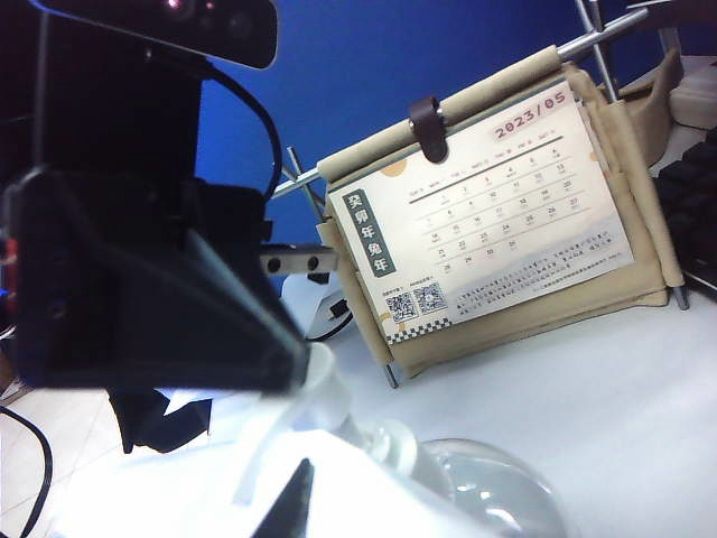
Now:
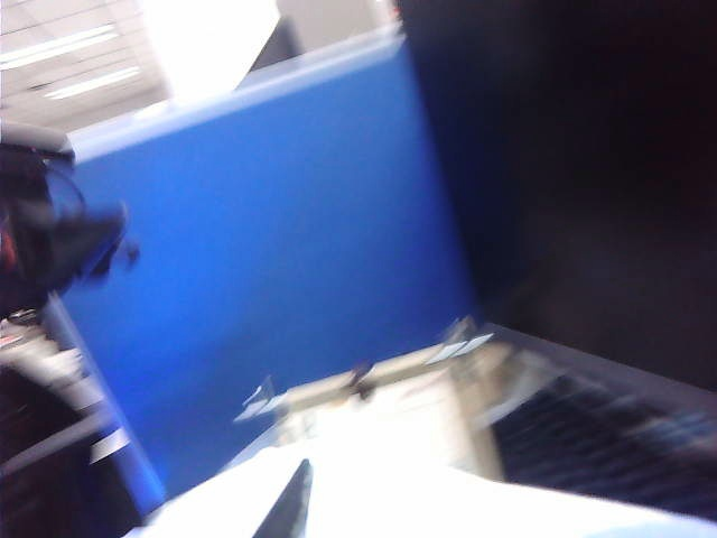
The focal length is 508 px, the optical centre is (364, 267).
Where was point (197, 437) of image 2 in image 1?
hidden
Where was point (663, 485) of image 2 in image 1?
out of view
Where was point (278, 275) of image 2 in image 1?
[303, 33]
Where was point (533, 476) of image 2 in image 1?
out of view
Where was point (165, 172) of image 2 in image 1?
out of view
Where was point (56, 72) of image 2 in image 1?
out of view
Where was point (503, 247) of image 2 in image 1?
out of view
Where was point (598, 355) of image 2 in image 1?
out of view
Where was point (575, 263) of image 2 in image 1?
out of view
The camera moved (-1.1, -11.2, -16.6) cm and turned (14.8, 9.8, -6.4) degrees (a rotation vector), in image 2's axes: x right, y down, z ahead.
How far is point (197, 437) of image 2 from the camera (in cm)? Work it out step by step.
In image 1: hidden, so can't triangulate
Depth: about 67.0 cm
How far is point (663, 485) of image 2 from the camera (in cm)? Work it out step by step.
In image 1: out of view, so can't triangulate
Depth: about 39.9 cm
